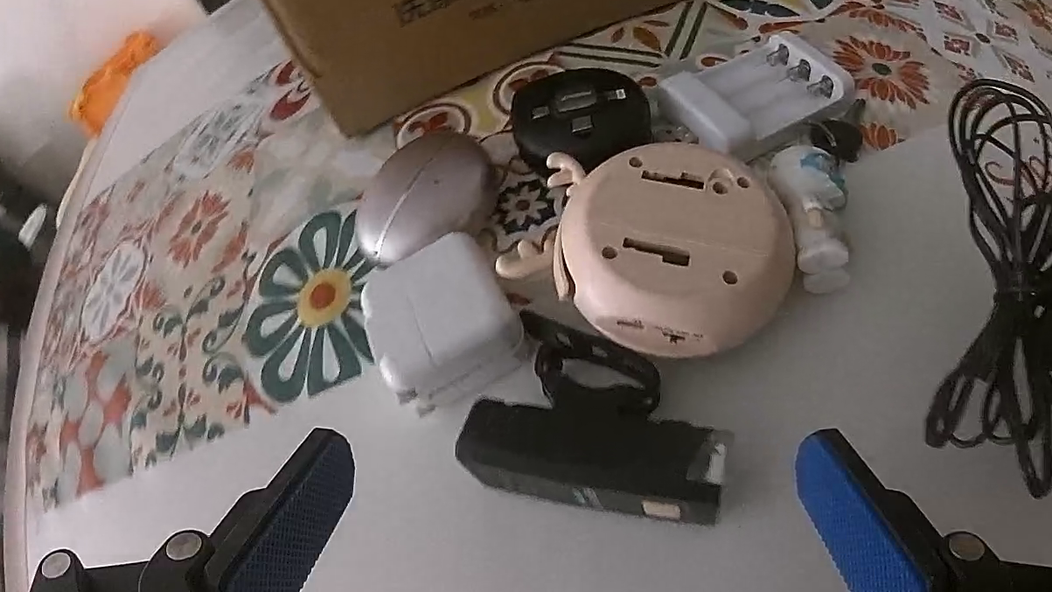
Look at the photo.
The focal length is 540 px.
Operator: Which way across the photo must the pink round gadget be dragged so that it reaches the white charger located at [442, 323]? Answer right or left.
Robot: Left.
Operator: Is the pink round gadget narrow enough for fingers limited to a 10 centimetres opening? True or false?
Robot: True.
